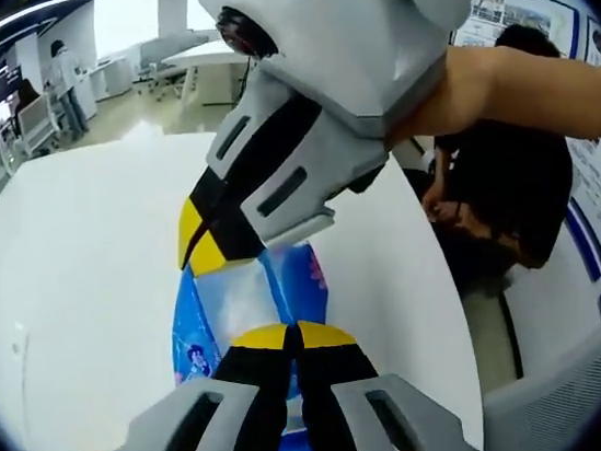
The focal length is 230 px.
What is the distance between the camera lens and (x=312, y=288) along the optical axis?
13.8 cm

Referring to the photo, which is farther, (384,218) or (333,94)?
(384,218)

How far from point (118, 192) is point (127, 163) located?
0.268 ft

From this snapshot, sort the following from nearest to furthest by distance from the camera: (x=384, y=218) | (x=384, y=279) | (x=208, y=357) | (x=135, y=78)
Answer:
(x=208, y=357) < (x=384, y=279) < (x=384, y=218) < (x=135, y=78)

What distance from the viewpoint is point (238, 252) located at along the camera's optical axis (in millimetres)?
105

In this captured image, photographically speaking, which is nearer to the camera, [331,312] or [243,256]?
[243,256]

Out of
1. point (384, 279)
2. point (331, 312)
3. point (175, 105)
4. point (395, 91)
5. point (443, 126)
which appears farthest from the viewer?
point (175, 105)

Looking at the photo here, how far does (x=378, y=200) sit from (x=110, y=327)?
38.0 centimetres

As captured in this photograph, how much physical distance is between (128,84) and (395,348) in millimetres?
5024

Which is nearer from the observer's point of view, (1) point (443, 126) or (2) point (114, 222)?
(1) point (443, 126)

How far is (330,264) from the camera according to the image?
24.9 centimetres

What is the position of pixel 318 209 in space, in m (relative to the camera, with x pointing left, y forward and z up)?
(-0.007, 0.087, 0.006)

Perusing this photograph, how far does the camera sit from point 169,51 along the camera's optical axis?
257.5cm

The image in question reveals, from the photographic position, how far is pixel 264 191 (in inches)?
3.76

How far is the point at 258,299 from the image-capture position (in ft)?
0.42

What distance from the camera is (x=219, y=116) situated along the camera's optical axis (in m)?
2.24

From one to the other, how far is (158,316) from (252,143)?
0.628 feet

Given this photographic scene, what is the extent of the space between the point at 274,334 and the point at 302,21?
111 mm

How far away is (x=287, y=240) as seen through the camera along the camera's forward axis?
96 mm

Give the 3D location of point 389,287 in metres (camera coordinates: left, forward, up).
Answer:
(-0.098, 0.237, -0.069)

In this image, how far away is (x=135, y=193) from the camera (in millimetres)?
284

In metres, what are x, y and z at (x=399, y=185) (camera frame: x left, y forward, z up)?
(-0.165, 0.360, 0.066)

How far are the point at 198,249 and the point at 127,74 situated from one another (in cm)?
491.9
